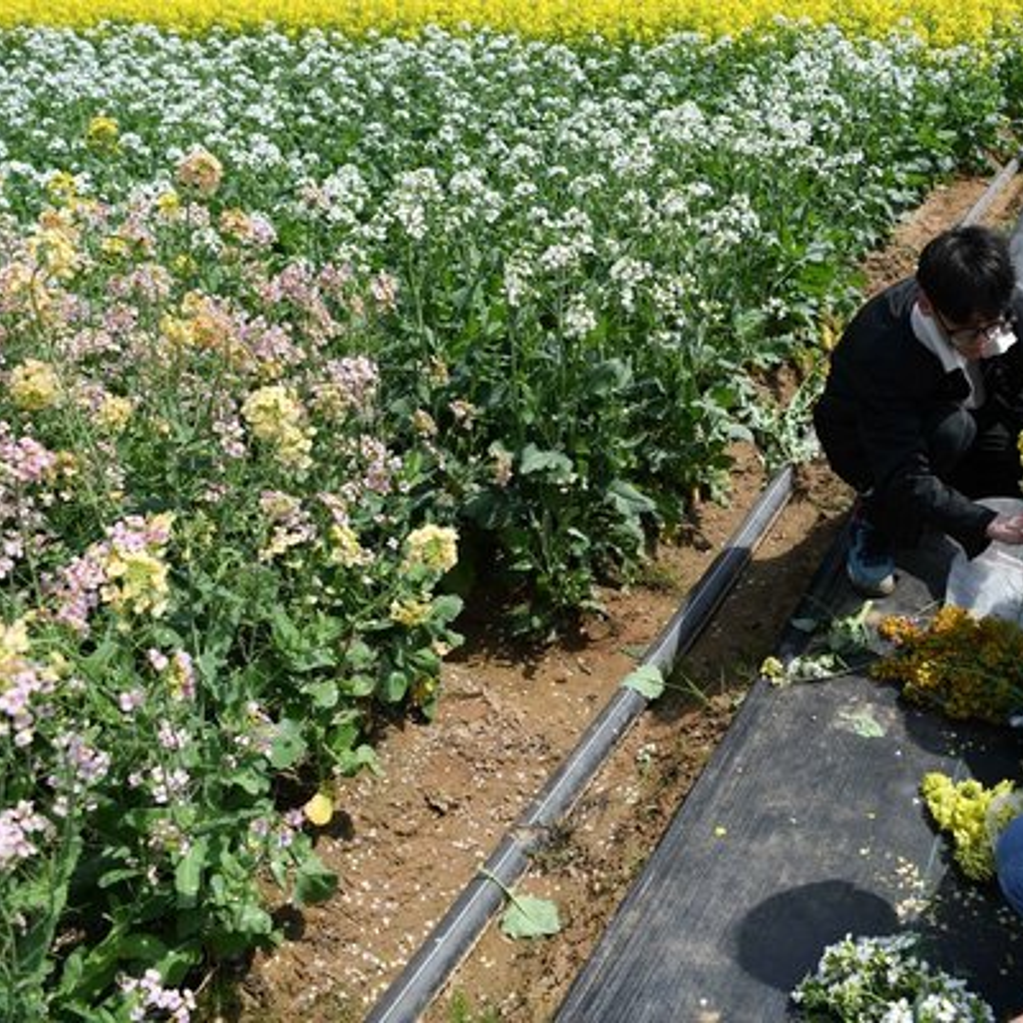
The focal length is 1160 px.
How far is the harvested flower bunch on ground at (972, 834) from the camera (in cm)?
324.4
